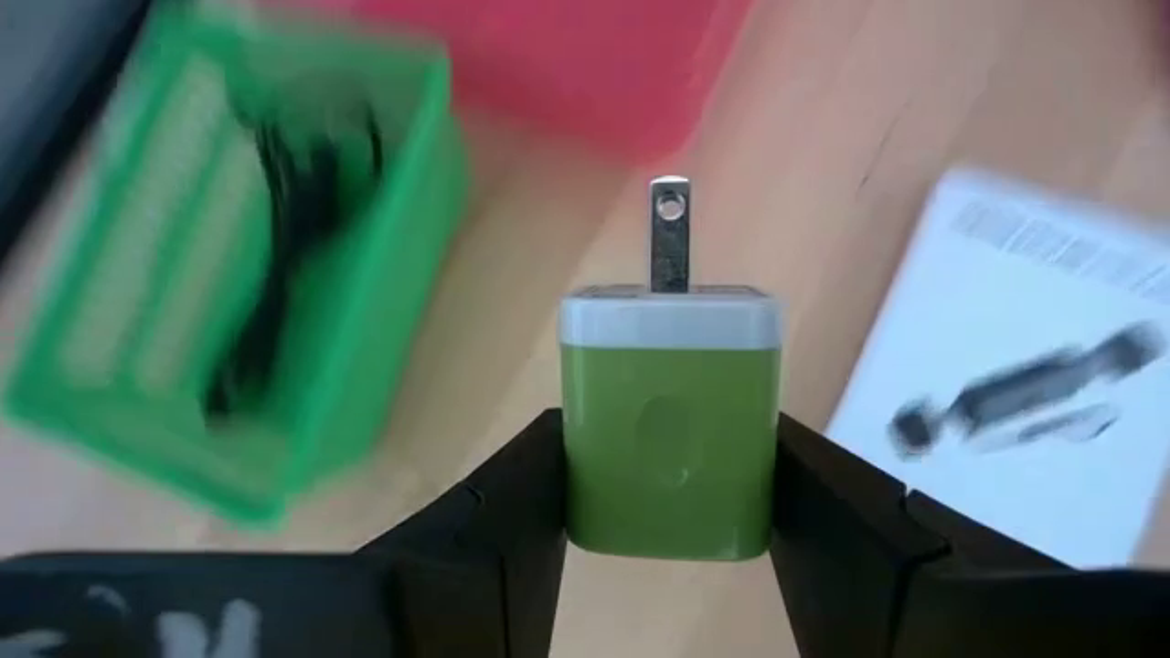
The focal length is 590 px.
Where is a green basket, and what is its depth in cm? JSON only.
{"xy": [152, 298], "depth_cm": 22.1}
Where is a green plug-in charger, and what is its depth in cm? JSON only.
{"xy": [668, 344], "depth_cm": 8.5}
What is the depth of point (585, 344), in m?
0.087
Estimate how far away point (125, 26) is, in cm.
27.4
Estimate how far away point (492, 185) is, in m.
0.234
